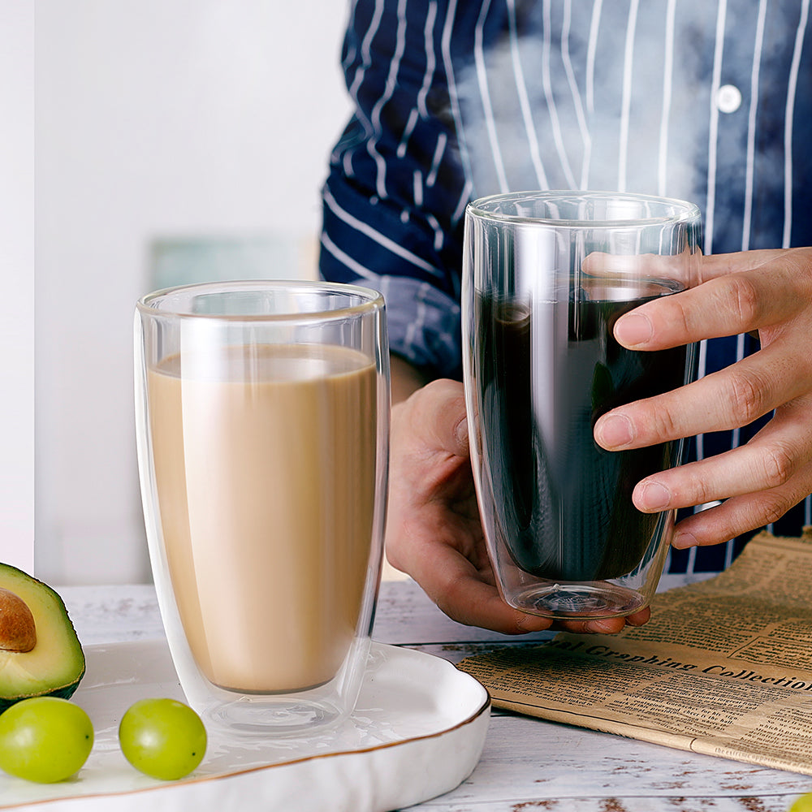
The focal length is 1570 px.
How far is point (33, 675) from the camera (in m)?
0.518
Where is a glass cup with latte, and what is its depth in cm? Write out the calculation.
Location: (265, 493)
Opposite edges: (258, 282), (274, 733)
Apparent size = sqrt((274 - 258)**2 + (733 - 282)**2) = 451 px
Actual size ~ 14.9 cm
Distance = focal length * actual size / apparent size = 1570 * 14.9 / 451 = 51.9 cm
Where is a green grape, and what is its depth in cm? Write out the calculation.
Location: (162, 738)
Opposite edges: (121, 719), (202, 757)
Apparent size = sqrt((202 - 121)**2 + (757 - 719)**2) = 89 px
Actual size ~ 2.7 cm
Distance = focal length * actual size / apparent size = 1570 * 2.7 / 89 = 47.6 cm
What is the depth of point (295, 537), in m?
0.511
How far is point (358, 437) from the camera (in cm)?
52.2
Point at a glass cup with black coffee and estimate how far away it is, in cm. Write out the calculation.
Location: (566, 390)
Opposite edges: (566, 617), (572, 192)
Apparent size = sqrt((572 - 566)**2 + (617 - 192)**2) = 425 px
Actual size ~ 15.5 cm
Distance = focal length * actual size / apparent size = 1570 * 15.5 / 425 = 57.3 cm
